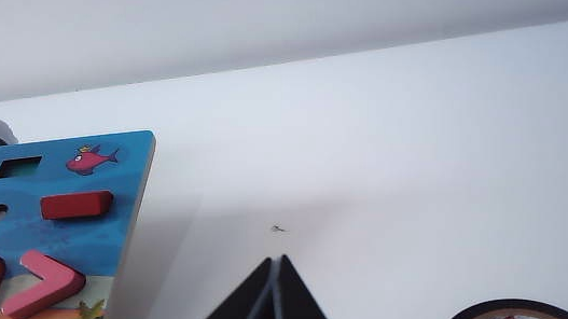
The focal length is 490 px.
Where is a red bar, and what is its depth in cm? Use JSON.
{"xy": [74, 205], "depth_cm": 24.7}
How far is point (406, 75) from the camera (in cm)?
43.9
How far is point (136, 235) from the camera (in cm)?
31.4
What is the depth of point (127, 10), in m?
0.527
